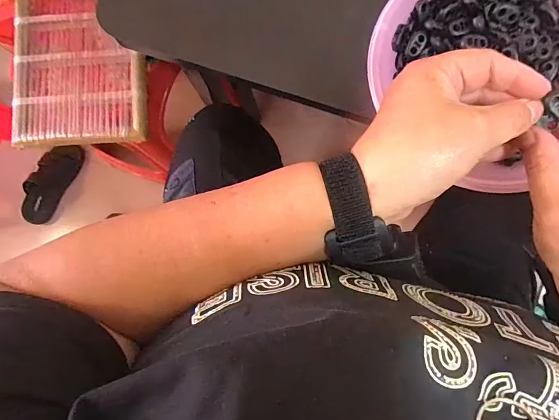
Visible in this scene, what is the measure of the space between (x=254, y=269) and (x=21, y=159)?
3.991 ft

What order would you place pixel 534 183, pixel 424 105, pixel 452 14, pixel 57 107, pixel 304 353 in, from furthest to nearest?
pixel 57 107 → pixel 452 14 → pixel 534 183 → pixel 424 105 → pixel 304 353

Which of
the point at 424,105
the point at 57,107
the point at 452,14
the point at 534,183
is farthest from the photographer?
the point at 57,107

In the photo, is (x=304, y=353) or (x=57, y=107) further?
(x=57, y=107)

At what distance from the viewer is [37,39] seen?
2.217 feet

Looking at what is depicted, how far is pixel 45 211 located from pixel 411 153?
1166 millimetres

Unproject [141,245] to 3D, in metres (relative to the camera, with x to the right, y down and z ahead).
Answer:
(-0.079, 0.021, 0.216)

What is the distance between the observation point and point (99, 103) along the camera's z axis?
0.664 metres

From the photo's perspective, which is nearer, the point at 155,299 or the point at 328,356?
the point at 328,356

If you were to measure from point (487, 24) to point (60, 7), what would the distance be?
2.277 ft

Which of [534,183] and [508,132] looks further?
[534,183]

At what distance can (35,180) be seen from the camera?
3.458ft

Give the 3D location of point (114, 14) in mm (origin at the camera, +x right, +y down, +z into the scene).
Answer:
(-148, -174, 348)

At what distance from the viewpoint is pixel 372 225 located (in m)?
0.207

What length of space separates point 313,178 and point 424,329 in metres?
0.095

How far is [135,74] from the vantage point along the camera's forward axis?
26.06 inches

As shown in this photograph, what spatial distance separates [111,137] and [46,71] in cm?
16.5

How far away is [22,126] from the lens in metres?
0.660

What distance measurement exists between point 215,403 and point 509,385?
131 millimetres

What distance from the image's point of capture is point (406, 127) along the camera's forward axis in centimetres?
19.9

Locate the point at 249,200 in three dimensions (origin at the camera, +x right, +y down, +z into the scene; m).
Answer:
(-0.017, -0.005, 0.217)

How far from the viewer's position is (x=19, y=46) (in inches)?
26.64

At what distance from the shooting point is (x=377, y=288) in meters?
0.207
